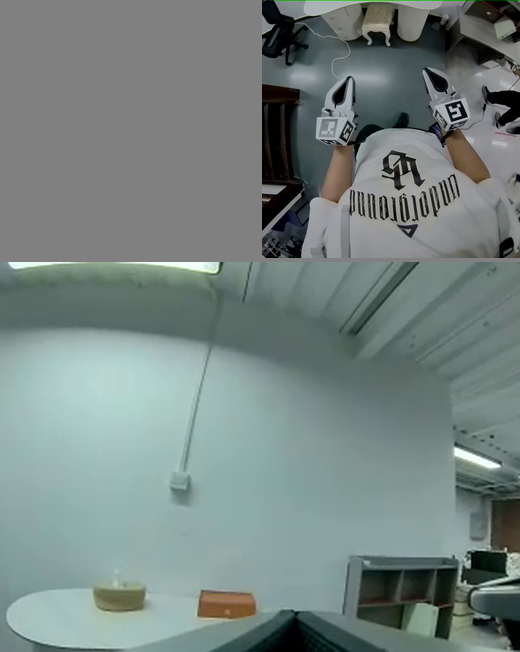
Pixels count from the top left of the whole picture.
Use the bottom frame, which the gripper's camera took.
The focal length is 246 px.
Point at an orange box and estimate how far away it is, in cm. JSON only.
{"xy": [227, 605], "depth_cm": 98.5}
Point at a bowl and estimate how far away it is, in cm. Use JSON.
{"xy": [119, 597], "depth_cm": 83.2}
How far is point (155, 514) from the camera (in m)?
1.16
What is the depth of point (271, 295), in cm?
136.5
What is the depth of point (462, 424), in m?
2.66
